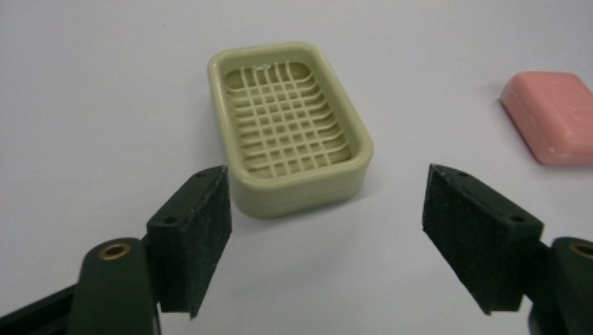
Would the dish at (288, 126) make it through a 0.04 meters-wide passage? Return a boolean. false
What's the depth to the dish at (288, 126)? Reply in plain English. The dish at (288, 126) is at a depth of 20.6 centimeters.
